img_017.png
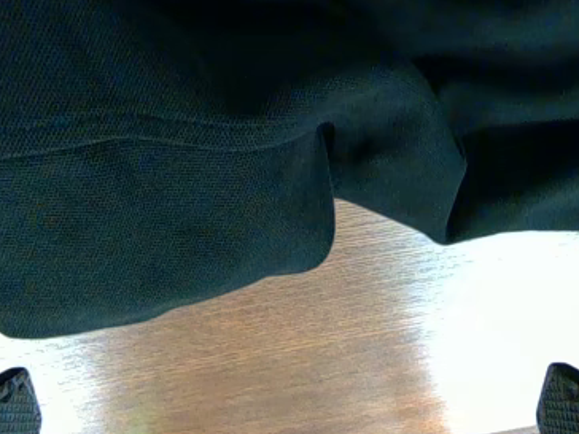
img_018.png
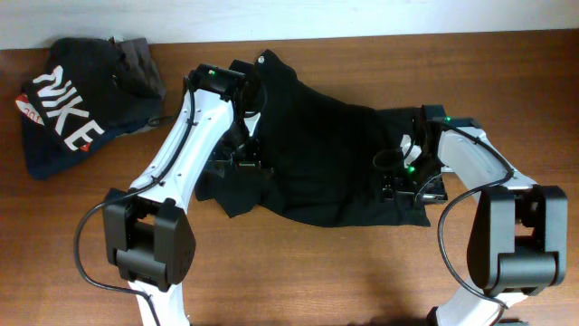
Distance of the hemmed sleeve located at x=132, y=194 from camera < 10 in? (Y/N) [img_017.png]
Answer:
Y
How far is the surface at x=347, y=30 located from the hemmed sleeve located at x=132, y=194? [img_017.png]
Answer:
3.6 in
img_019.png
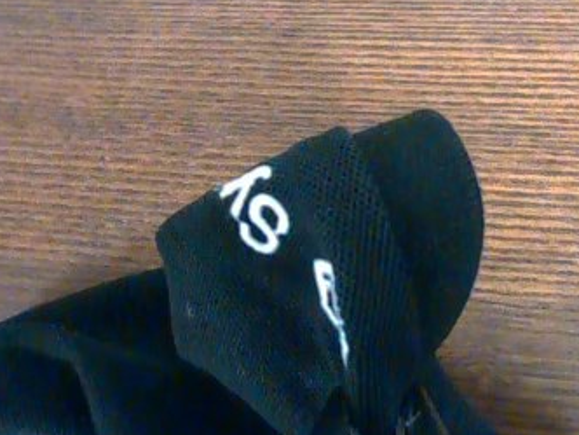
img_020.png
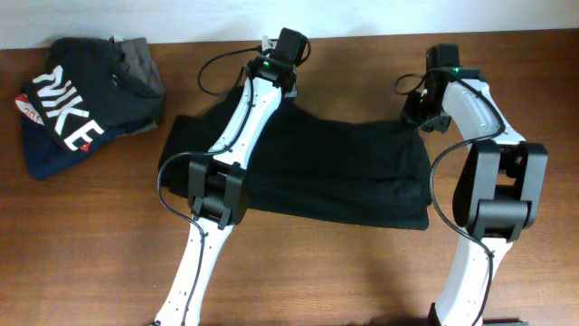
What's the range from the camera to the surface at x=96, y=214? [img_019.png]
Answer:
6.1 in
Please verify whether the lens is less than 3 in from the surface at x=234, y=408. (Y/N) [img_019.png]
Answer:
N
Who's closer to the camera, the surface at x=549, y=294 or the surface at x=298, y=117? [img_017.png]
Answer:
the surface at x=298, y=117
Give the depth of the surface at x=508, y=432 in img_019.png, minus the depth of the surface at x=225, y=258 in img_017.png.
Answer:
-2.1 in
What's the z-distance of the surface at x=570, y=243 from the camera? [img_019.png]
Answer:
4.8 in
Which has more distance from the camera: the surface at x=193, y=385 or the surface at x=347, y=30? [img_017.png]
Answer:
the surface at x=193, y=385
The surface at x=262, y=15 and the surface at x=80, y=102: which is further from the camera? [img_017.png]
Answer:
the surface at x=262, y=15
